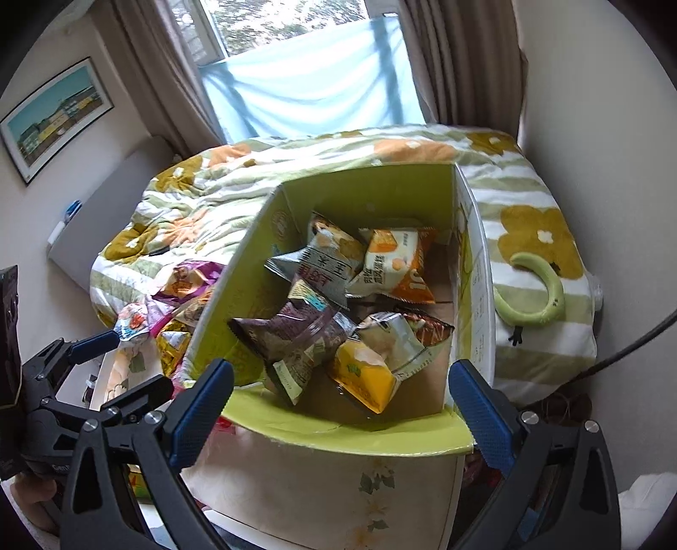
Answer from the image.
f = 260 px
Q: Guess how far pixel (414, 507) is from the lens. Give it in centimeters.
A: About 18.9 centimeters.
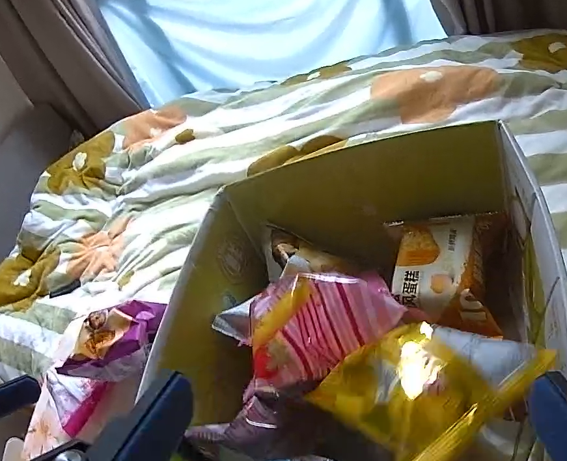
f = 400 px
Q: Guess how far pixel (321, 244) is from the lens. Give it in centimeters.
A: About 37.0 centimeters.
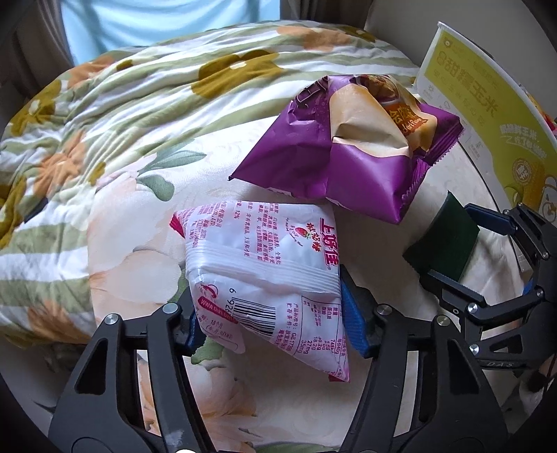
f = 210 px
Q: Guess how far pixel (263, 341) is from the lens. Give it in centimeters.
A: About 11.7 centimeters.
